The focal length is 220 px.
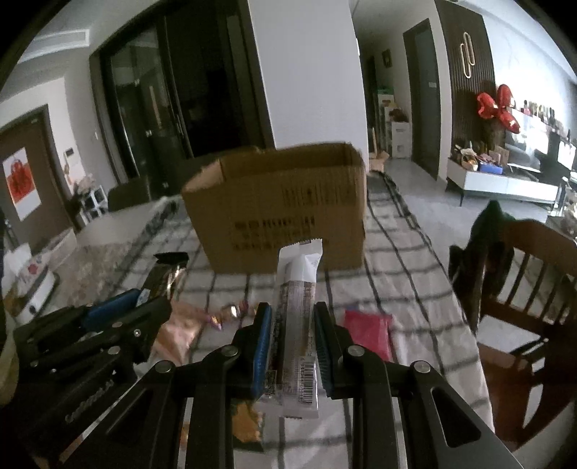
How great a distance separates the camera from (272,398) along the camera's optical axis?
87mm

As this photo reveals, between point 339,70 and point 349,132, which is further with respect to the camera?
point 349,132

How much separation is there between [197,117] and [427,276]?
1776mm

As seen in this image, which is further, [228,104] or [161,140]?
[161,140]

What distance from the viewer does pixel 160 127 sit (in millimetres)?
1391

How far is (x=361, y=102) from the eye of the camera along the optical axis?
1.097 meters

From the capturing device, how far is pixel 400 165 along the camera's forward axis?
2780mm

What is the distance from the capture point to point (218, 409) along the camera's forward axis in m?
0.046

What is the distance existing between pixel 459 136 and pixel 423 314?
8.179 ft

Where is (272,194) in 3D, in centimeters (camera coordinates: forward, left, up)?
(24.8, 2.2, 6.1)

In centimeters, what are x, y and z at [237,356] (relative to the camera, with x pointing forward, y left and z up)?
(7.0, 1.9, -3.8)

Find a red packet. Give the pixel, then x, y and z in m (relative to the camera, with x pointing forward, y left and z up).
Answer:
[368, 332], at (0.210, -0.079, -0.087)

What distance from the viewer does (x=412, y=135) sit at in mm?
2702

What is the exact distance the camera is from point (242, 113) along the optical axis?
1348mm

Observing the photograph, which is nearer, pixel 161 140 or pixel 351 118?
pixel 351 118

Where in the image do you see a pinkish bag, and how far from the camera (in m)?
(180, 325), 0.245 m

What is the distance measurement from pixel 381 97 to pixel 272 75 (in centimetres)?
305.4

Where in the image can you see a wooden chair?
[519, 289]

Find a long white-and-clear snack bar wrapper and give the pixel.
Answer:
(298, 307)

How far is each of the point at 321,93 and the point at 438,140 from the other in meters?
1.916

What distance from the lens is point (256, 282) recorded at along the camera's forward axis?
0.326 metres
